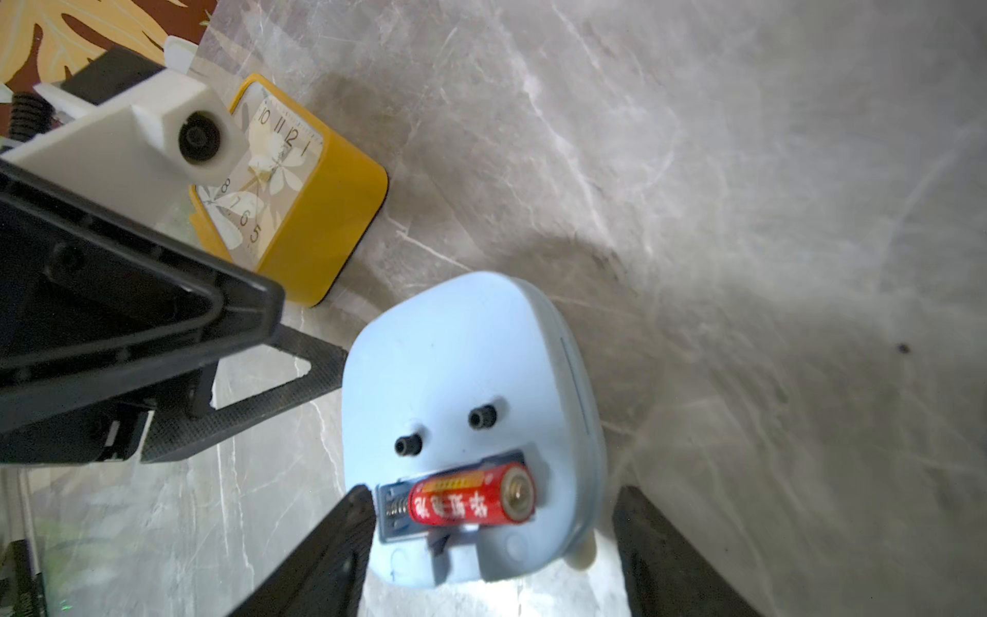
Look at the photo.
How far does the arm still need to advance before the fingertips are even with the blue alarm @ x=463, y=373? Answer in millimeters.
29
